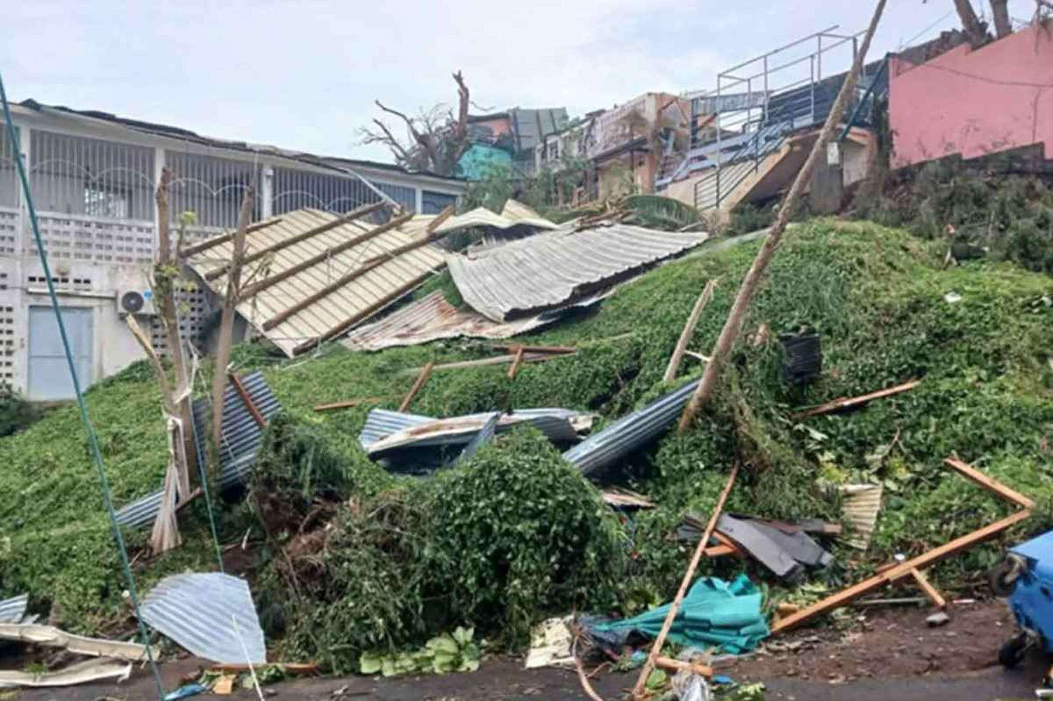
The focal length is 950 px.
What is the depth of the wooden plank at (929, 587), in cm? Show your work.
Endpoints: (913, 568), (944, 609)
Actual size ≈ 32.5 cm
Size in pixels = √((944 − 913)² + (609 − 568)²) = 51 px
Distance from the camera = focal length × actual size ÷ size in pixels = 950 × 32.5 ÷ 51 = 605.4 cm
